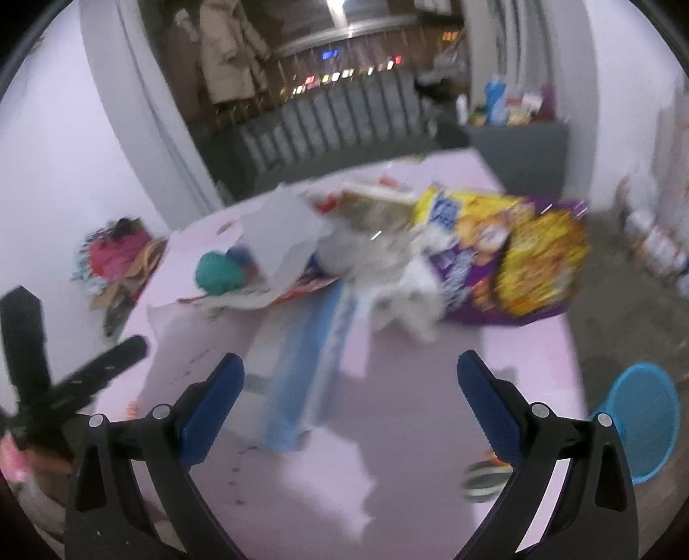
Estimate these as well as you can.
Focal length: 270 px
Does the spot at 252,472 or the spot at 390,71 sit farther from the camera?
spot at 390,71
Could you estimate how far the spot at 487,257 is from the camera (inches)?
9.1
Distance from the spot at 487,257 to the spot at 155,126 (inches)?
60.5
